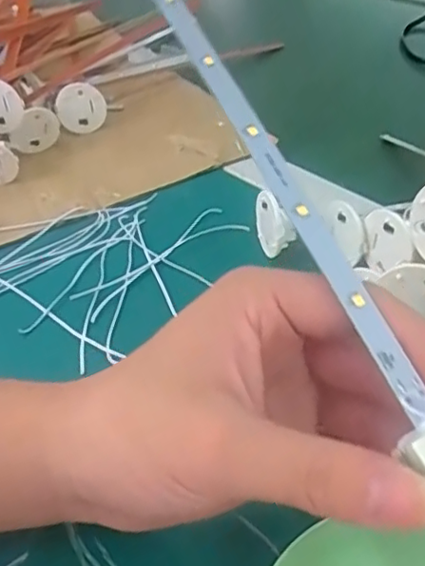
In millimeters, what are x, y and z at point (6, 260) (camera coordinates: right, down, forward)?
(-130, -14, 385)

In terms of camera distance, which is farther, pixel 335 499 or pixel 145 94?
pixel 145 94

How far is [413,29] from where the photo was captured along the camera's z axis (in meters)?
0.671

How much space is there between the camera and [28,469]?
0.187 meters

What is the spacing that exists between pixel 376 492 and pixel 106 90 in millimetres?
491

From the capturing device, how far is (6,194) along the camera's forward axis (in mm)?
452

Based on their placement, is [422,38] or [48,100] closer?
[48,100]

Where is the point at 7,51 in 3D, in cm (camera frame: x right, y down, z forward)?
(-19.0, -21.4, 57.1)

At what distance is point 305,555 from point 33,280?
23.8 cm

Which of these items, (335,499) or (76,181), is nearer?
(335,499)

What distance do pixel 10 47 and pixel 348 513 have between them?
0.539m

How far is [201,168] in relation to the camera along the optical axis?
0.445 m

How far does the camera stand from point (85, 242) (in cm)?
39.1

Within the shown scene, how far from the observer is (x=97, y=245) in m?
0.389

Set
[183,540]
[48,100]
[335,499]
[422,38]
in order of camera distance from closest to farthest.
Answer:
[335,499] < [183,540] < [48,100] < [422,38]

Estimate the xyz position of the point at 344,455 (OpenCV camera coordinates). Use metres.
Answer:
(0.033, 0.043, 0.148)

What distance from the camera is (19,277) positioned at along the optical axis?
1.226ft

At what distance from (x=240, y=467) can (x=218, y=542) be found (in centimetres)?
10.4

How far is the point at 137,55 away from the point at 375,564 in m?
0.567

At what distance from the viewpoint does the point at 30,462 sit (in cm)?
18.5

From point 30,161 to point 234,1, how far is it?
614 millimetres

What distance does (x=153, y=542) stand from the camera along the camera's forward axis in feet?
0.790

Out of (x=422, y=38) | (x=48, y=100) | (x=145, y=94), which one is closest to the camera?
(x=48, y=100)
